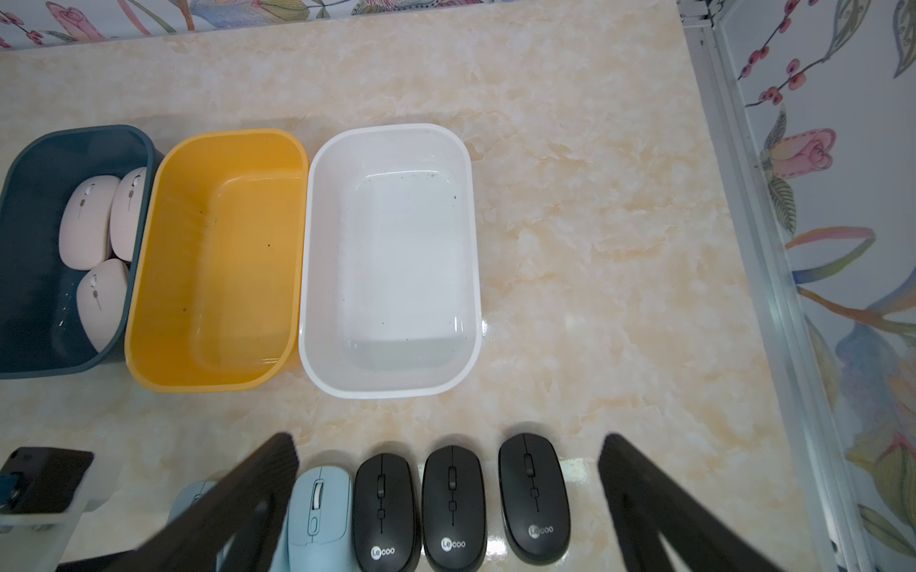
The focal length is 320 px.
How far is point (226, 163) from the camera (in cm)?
37.1
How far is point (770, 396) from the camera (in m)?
0.311
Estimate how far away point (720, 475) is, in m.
0.299
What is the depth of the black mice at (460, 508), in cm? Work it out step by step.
Actual size ≈ 5.6 cm
Endpoints: (421, 510), (485, 507)
Size in pixels = √((485 − 421)² + (510 − 507)²) = 64 px
Depth = focal length × actual size ÷ size in pixels = 320 × 5.6 ÷ 64 = 28.0 cm
